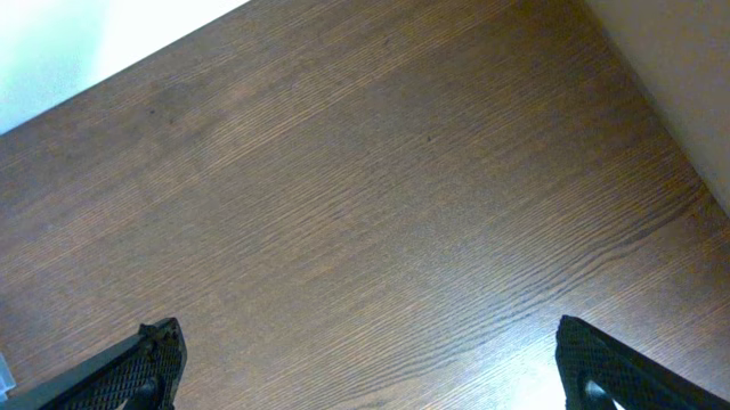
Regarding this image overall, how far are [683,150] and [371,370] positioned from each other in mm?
373

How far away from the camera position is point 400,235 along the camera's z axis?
1.179 ft

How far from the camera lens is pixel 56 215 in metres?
0.37

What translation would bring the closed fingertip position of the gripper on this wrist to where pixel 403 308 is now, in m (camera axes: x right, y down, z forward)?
(0.040, 0.064, 0.256)

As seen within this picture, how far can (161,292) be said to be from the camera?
1.179 feet

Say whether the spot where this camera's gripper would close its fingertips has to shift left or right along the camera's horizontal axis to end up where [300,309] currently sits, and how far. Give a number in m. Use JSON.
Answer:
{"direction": "left", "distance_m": 0.058}

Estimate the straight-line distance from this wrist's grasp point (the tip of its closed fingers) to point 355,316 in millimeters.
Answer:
266

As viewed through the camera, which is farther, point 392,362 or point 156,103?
point 156,103

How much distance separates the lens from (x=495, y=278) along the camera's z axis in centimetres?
35.1

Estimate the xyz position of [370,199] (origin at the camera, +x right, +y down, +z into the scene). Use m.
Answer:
(0.008, -0.004, 0.365)

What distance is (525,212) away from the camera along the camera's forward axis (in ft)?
1.18

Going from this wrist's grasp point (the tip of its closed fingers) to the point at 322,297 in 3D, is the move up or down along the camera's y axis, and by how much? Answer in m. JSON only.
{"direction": "down", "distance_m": 0.055}

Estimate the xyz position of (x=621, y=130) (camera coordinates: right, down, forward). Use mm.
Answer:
(259, -73, 366)

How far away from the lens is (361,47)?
38.5cm

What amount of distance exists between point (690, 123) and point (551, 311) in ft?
0.73

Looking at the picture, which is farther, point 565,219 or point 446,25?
point 446,25

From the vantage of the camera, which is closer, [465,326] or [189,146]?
[465,326]

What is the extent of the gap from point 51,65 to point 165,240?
0.630 ft

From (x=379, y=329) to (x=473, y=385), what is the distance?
0.10m

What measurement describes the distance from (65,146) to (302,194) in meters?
0.26

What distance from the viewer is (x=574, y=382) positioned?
0.09m

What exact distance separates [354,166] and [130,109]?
24.3 centimetres

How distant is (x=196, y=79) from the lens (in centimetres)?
38.6

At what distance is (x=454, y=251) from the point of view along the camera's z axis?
35.6cm

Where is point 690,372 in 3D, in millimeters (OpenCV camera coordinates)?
(301, 155, 336)
